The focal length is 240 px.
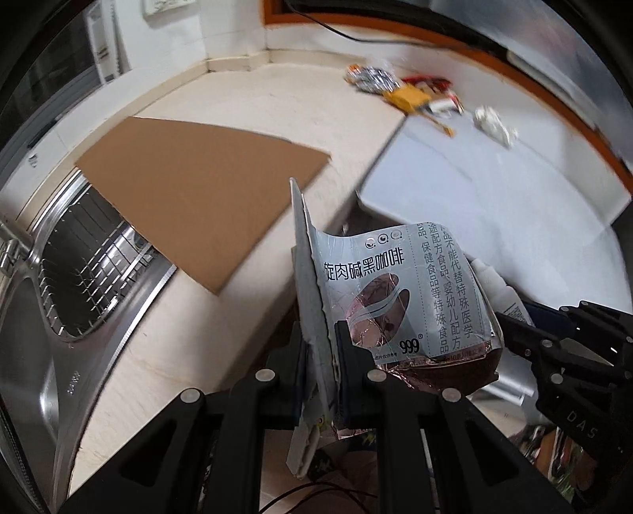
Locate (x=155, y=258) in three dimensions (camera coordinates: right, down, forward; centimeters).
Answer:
(-13.3, -0.7, 17.2)

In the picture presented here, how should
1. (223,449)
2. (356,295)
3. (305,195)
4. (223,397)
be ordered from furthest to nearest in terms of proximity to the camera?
(305,195) → (356,295) → (223,397) → (223,449)

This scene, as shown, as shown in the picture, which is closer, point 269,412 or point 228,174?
point 269,412

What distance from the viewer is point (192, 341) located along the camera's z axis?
14.3cm

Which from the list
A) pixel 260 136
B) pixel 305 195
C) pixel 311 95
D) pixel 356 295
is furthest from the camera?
pixel 311 95

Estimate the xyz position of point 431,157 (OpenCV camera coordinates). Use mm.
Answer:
(140, -131, 246)

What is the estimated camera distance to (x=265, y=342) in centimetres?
16.3

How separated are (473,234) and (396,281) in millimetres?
129

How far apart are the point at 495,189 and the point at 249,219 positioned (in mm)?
282

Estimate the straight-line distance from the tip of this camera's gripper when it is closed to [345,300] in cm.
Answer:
2.5

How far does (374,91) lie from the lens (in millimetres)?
322

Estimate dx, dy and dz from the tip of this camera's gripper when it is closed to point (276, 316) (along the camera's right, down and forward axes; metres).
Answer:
(-0.026, -0.001, 0.035)

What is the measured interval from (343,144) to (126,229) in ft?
0.818

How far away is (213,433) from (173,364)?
0.094 meters

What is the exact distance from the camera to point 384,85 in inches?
12.18

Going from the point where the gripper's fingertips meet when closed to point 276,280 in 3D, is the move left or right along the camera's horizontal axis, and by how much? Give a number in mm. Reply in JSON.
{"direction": "left", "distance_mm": 26}

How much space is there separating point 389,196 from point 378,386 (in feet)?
0.592

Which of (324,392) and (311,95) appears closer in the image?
(324,392)

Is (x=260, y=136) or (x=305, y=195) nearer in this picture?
(x=305, y=195)

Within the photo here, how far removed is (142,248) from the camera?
17.8 centimetres

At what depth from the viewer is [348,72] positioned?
346mm

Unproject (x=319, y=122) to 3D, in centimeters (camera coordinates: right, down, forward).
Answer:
(0.6, -18.4, 27.1)

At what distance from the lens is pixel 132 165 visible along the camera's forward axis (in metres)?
0.235

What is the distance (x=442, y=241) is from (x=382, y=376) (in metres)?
0.086

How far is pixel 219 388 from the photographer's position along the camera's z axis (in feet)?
0.431

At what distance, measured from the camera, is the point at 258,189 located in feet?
0.645

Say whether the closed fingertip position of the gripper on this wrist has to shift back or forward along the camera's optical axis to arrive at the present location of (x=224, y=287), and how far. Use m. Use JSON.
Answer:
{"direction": "forward", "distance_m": 0.031}
